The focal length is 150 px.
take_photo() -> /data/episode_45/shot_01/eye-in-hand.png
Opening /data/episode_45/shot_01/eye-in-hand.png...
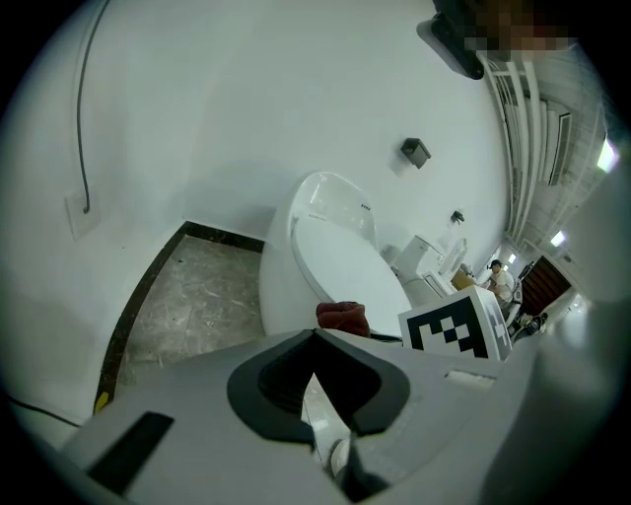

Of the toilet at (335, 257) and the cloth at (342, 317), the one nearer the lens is the cloth.
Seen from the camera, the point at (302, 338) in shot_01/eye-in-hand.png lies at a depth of 3.6 inches.
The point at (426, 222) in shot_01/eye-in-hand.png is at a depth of 46.7 inches.
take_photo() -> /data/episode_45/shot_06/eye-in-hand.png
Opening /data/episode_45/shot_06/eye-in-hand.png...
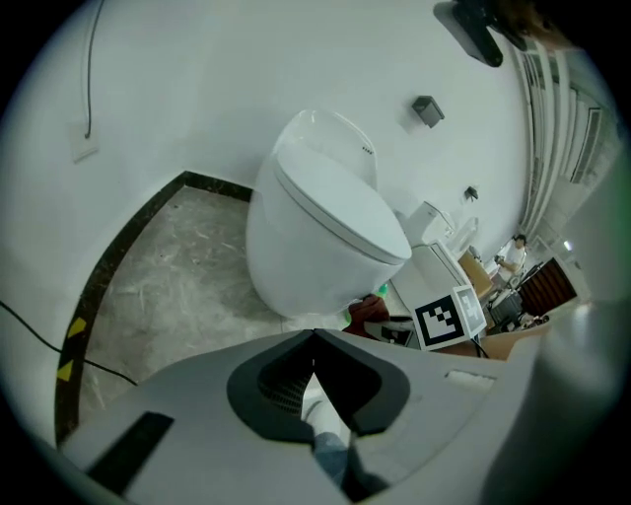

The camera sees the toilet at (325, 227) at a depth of 7.7 inches.
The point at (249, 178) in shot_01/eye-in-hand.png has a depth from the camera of 26.8 inches.
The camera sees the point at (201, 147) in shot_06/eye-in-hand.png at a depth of 22.7 inches.
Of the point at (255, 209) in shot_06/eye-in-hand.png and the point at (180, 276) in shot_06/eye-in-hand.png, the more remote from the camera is the point at (180, 276) in shot_06/eye-in-hand.png.
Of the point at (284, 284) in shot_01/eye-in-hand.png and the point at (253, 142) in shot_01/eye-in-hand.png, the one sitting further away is the point at (253, 142) in shot_01/eye-in-hand.png.
